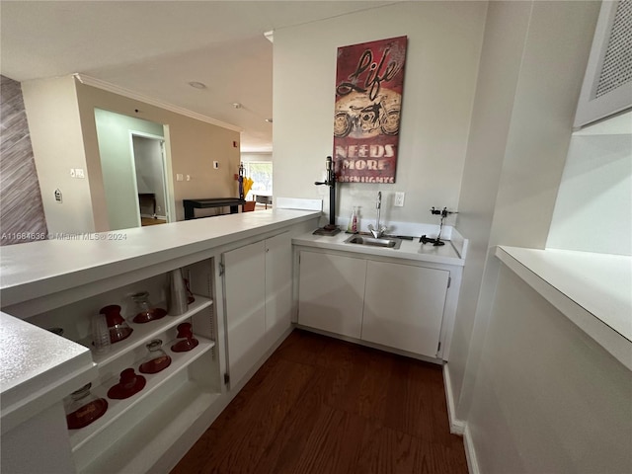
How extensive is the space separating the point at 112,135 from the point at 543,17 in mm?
5776

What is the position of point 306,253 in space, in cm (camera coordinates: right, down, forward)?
(-7, 12, 181)

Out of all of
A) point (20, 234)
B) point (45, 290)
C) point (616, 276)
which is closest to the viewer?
point (45, 290)

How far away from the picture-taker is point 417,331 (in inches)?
63.2

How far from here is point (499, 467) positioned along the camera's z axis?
0.84 metres

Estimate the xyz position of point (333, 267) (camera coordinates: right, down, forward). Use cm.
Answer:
(13, 22, 175)

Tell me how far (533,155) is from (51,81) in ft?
17.6

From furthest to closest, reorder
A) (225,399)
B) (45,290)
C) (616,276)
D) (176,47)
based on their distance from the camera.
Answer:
(176,47), (225,399), (616,276), (45,290)

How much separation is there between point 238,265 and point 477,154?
148 centimetres

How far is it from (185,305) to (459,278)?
4.92 ft

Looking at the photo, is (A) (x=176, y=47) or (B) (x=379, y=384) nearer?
(B) (x=379, y=384)

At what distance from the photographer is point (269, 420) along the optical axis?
4.11 feet

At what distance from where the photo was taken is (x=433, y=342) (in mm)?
1586

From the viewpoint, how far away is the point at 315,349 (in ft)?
5.91

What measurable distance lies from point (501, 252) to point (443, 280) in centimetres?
60

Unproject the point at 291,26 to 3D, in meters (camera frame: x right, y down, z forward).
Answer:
(-0.20, -1.77, 2.02)

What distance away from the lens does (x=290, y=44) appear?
207cm

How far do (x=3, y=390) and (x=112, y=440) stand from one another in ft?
3.35

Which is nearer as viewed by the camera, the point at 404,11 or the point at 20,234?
the point at 404,11

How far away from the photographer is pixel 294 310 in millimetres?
1954

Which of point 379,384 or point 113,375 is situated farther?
point 379,384

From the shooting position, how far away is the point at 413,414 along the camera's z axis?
131cm

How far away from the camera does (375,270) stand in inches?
64.5
